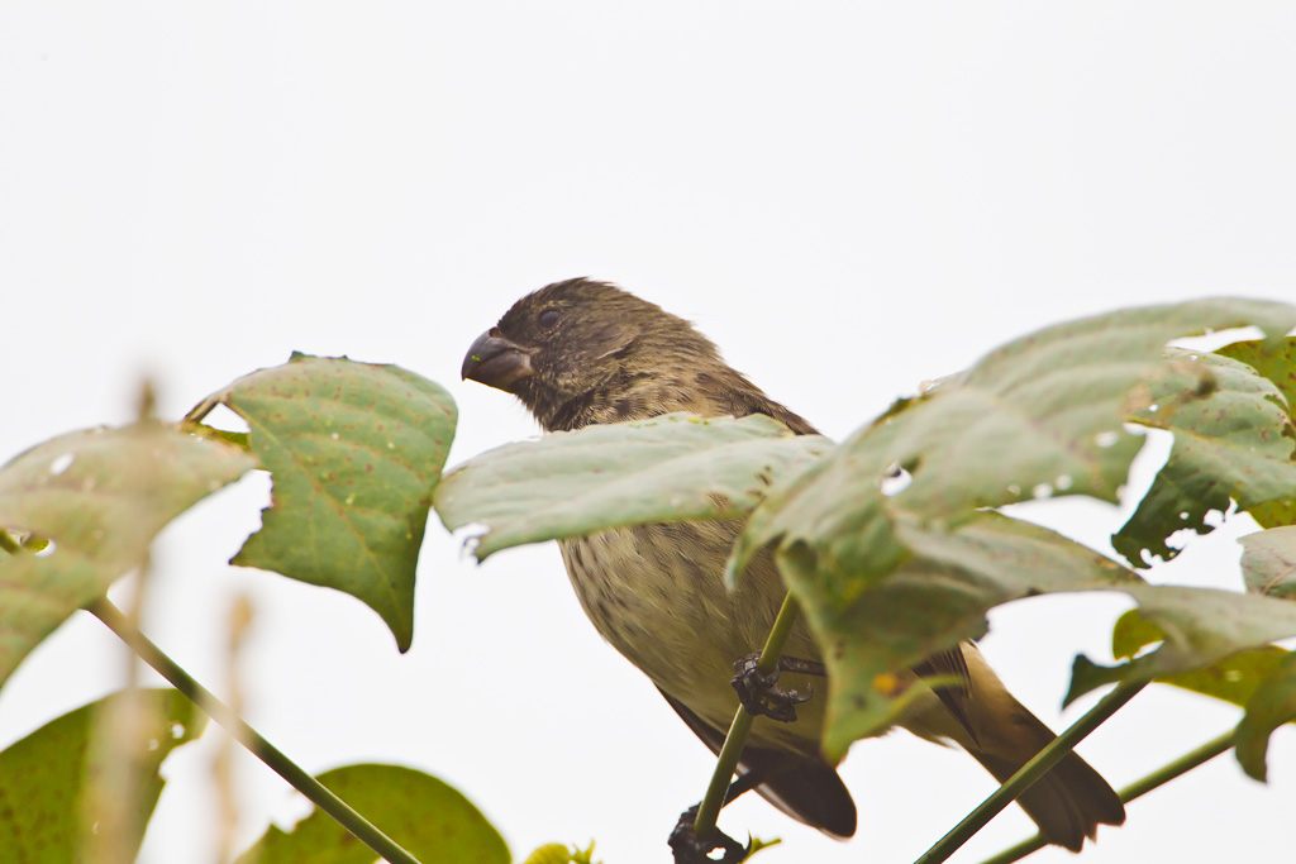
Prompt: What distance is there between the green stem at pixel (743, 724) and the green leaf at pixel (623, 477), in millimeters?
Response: 58 millimeters.

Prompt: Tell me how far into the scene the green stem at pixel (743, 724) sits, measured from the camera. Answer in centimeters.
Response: 34.9 centimeters.

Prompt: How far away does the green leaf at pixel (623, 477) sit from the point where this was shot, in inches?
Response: 12.7 inches.

